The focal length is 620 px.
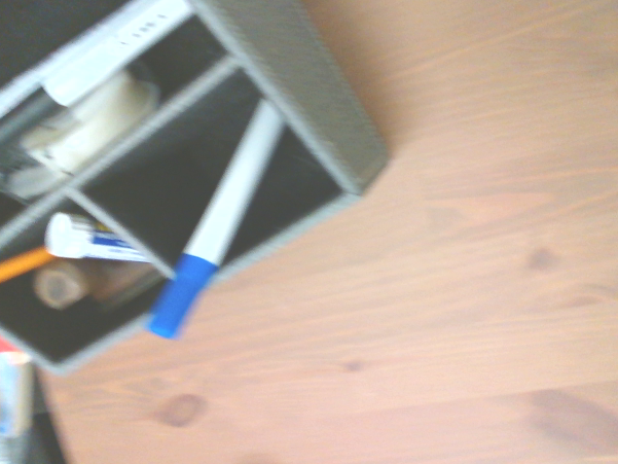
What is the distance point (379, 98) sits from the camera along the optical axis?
0.304 metres

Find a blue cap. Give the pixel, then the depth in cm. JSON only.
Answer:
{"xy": [184, 295], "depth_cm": 24.5}

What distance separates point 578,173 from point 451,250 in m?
0.070

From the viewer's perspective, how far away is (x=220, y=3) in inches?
8.46

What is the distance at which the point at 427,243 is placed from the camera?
322 mm

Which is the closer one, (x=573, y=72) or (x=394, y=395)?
(x=573, y=72)

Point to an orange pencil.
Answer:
(14, 268)

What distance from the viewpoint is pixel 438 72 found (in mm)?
294

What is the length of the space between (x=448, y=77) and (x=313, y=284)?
0.426ft

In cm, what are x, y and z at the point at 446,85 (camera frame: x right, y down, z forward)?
(6.5, -6.9, 29.5)

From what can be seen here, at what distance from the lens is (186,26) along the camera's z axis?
31.1 centimetres

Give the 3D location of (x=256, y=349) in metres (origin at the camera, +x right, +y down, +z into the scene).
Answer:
(-0.030, 0.068, 0.363)

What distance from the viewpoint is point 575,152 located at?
29.2 centimetres

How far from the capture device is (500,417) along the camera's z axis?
34.2 centimetres

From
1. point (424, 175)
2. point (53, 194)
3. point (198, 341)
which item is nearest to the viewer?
point (53, 194)

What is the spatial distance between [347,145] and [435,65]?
0.228 feet

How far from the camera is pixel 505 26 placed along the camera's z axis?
0.924ft

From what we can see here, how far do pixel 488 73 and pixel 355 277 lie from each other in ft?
0.405
